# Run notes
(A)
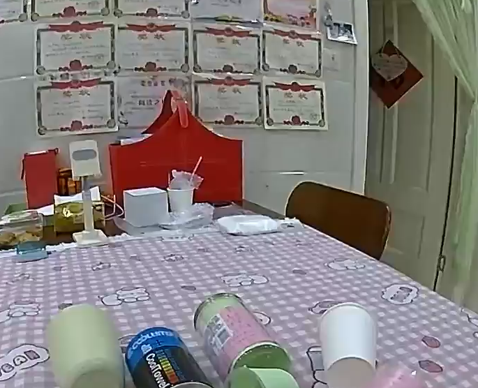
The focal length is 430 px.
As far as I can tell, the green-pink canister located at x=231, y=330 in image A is 414 millimetres from the camera.
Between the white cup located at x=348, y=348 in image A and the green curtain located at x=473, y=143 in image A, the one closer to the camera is the white cup.
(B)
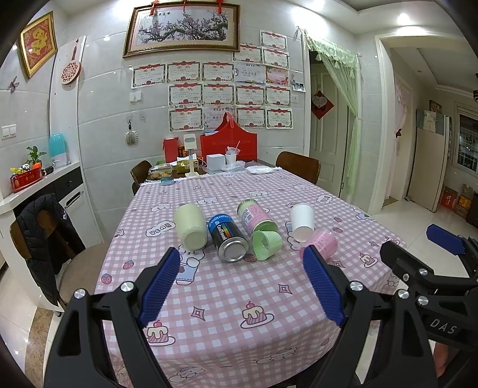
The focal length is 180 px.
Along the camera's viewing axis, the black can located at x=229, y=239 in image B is 349 millimetres out.
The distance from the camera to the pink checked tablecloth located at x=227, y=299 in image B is 285 millimetres.
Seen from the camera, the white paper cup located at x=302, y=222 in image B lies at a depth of 422 millimetres.
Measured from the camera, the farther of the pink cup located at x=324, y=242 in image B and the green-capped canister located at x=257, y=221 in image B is the green-capped canister.
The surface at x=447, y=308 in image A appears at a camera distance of 620 millimetres.
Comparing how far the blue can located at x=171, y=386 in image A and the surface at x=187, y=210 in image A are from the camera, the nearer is the blue can located at x=171, y=386 in image A.
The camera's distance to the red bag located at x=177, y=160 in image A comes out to 1307 millimetres.
